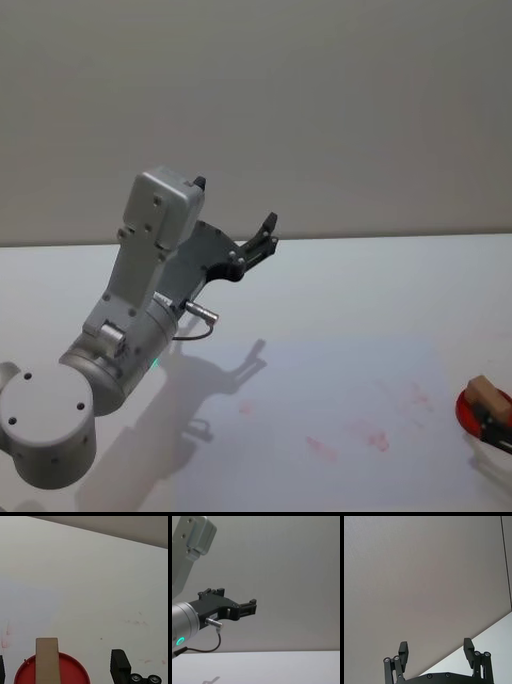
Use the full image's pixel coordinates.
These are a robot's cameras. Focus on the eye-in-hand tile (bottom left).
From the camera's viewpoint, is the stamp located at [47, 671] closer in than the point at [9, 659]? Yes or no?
Yes.
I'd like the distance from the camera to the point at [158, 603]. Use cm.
32.6 cm.
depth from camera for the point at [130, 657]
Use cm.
About 26.2 cm from the camera.
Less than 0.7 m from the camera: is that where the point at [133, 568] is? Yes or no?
Yes.
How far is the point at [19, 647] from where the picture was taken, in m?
About 0.249 m.
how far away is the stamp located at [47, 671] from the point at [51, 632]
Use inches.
It's about 3.5 in.
